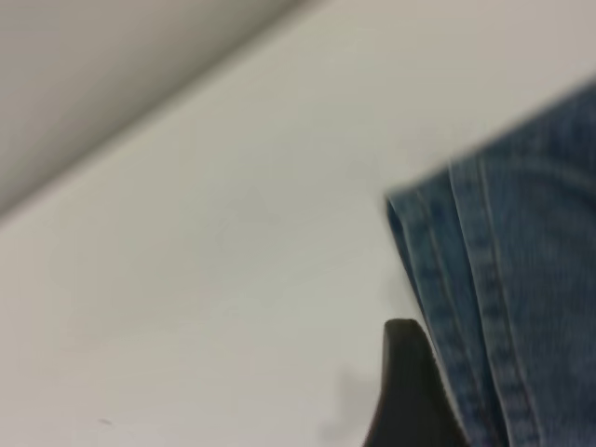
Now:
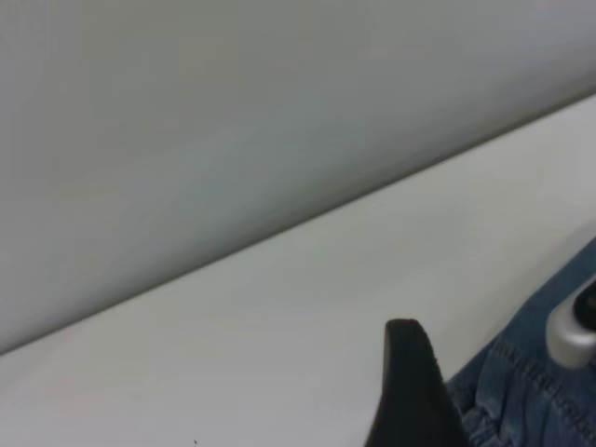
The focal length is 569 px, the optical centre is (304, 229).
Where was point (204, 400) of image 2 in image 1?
[81, 341]
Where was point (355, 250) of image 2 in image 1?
[269, 91]
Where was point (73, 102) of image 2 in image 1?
out of view
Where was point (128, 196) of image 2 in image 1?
out of view
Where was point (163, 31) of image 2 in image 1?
out of view
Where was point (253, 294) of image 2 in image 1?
[131, 179]
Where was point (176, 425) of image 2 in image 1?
[47, 380]
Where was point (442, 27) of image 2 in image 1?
out of view
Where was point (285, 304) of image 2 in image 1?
[177, 188]
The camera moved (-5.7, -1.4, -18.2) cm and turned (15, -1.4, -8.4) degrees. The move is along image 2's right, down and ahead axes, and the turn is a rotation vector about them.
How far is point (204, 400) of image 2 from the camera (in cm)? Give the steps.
Same point in image 1: (81, 341)
Lens distortion: small
Corrected for the turn = (81, 341) rotated by (-15, 1.4, 8.4) degrees = (53, 468)
Shift in x = 53 − 204 = -151 px
Pixels from centre = 53 − 304 = -251 px
Depth = (focal length × move right − pixels from centre × move ahead) / shift = (569 × (-5.7) − (-251) × (-18.2)) / (-151) = (-3243.3 − 4568.2) / (-151) = -7811.5 / (-151) = 51.7 cm
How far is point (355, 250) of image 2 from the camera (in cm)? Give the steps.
Same point in image 1: (269, 91)
Lens distortion: small
Corrected for the turn = (269, 91) rotated by (-15, 1.4, 8.4) degrees = (293, 240)
Shift in x = 293 − 355 = -62 px
Pixels from centre = 293 − 304 = -11 px
Depth = (focal length × move right − pixels from centre × move ahead) / shift = (569 × (-5.7) − (-11) × (-18.2)) / (-62) = (-3243.3 − 200.2) / (-62) = -3443.5 / (-62) = 55.5 cm
